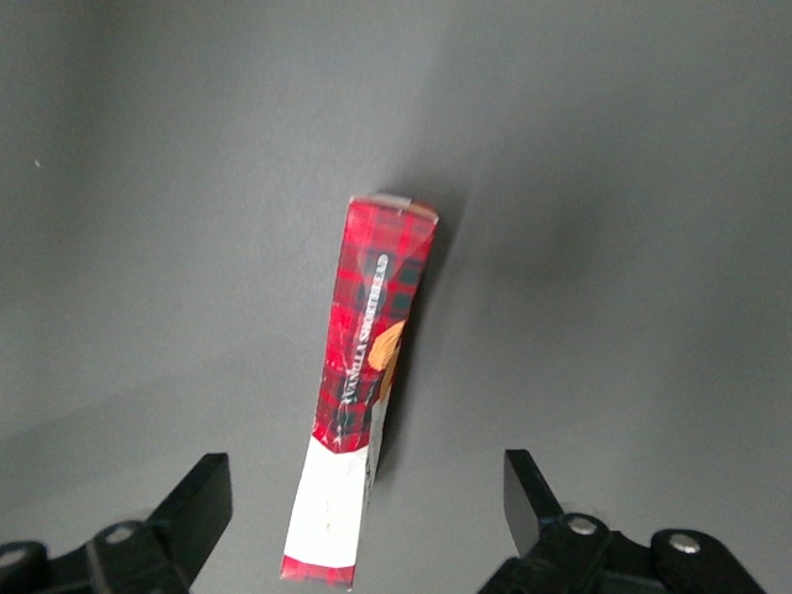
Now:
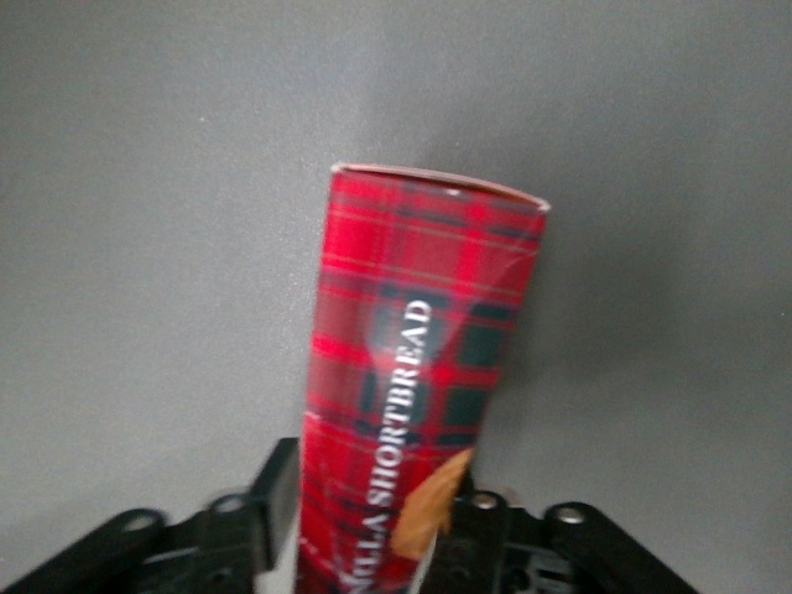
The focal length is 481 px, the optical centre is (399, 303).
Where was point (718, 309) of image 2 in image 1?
[555, 276]
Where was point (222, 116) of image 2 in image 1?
[267, 140]
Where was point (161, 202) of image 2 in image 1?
[224, 190]
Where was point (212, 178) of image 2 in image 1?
[258, 178]
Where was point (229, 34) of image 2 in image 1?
[275, 91]
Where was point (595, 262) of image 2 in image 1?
[486, 244]
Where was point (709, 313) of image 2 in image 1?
[550, 278]
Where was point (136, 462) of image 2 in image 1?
[194, 355]
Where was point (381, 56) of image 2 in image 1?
[367, 113]
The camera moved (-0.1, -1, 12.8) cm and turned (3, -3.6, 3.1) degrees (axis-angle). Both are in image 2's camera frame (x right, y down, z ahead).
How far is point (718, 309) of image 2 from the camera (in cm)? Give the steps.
In image 1: (555, 276)
Lens distortion: small
Corrected for the turn = (555, 276) rotated by (-3, 3.6, -3.1) degrees = (588, 291)
Disparity in x = 588 − 718 = -130 px
Pixels from centre = 588 − 399 = 189 px
Depth = (focal length × move right − pixels from centre × move ahead) ÷ disparity = (481 × (-0.1) − 189 × 12.8) ÷ (-130) = (-48.1 − 2419.2) ÷ (-130) = -2467.3 ÷ (-130) = 19.0 cm
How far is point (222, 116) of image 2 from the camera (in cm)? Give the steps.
In image 1: (267, 140)
Lens distortion: small
Corrected for the turn = (267, 140) rotated by (-3, 3.6, -3.1) degrees = (293, 176)
Disparity in x = 293 − 222 = 71 px
Pixels from centre = 293 − 399 = -106 px
Depth = (focal length × move right − pixels from centre × move ahead) ÷ disparity = (481 × (-0.1) − (-106) × 12.8) ÷ 71 = (-48.1 − (-1356.8)) ÷ 71 = 1308.7 ÷ 71 = 18.4 cm
